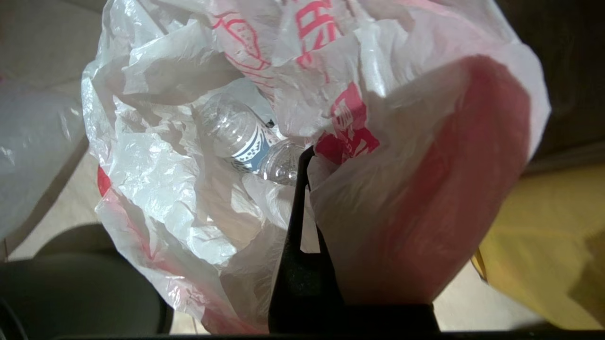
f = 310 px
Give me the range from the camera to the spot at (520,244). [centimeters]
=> 36.7
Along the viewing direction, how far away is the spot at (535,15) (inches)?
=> 17.4
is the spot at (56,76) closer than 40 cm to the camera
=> no
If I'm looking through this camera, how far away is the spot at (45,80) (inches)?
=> 21.6
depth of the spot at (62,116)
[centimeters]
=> 52.5
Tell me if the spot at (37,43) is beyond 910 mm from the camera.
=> no
